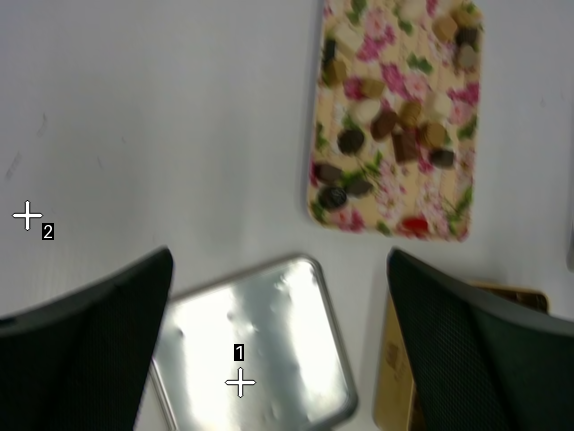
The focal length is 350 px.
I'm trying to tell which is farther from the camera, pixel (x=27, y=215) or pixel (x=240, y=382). pixel (x=240, y=382)
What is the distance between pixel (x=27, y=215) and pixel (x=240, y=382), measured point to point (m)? 0.242
